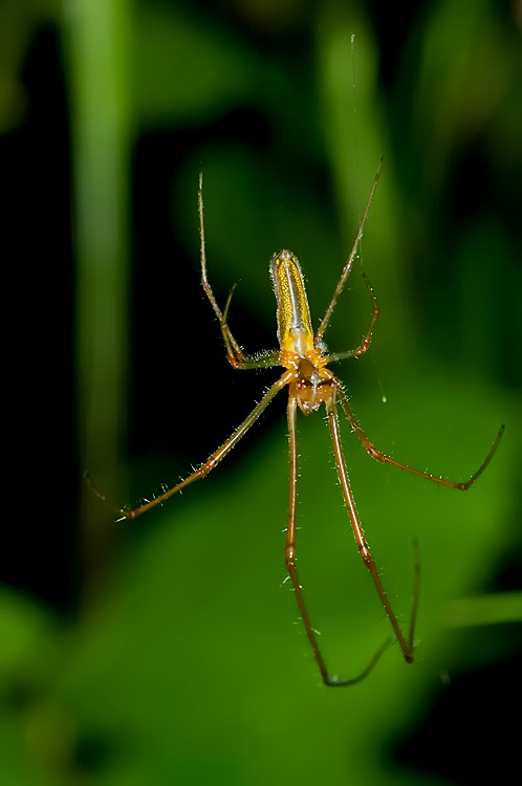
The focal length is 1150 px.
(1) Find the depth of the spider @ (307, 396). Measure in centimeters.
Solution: It's about 6.8cm away.
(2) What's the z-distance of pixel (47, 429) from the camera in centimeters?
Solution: 7.7cm.
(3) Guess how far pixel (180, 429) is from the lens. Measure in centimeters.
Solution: 7.6cm, roughly.
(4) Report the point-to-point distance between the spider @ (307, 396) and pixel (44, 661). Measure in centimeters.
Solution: Approximately 2.1cm.
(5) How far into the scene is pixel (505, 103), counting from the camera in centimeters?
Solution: Estimated at 7.6cm.
